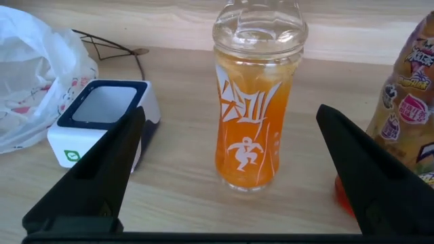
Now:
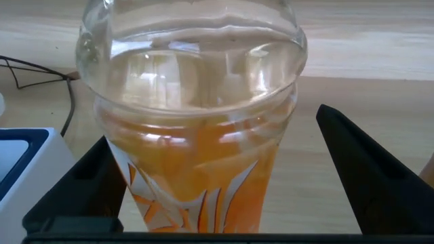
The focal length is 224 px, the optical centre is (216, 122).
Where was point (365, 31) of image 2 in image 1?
[391, 18]
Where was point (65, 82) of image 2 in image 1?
[133, 56]
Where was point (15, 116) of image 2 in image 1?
[104, 79]
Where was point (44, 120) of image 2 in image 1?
hidden
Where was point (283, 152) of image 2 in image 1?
[304, 113]
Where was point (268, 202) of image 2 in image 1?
[289, 143]
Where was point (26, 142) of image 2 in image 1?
[135, 89]
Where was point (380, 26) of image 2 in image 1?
[405, 14]
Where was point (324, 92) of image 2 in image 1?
[347, 72]
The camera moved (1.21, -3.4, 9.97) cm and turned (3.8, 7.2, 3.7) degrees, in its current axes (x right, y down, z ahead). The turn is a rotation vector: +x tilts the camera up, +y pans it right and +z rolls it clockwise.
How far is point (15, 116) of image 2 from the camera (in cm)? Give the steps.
In image 1: (104, 79)
Lens distortion: small
Corrected for the turn = (104, 79) rotated by (-3.8, -7.2, -3.7) degrees = (65, 100)
Parallax in x = 65 - 15 = 50 px
Pixels from centre = 65 - 216 = -151 px
Depth = (focal length * move right - pixels from centre * move ahead) / parallax = (224 * 1.21 - (-151) * 9.97) / 50 = (271.04 - (-1505.47)) / 50 = 1776.51 / 50 = 35.5 cm
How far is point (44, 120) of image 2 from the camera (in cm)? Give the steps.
In image 1: hidden, so can't triangulate
Depth by eye ≈ 33.6 cm
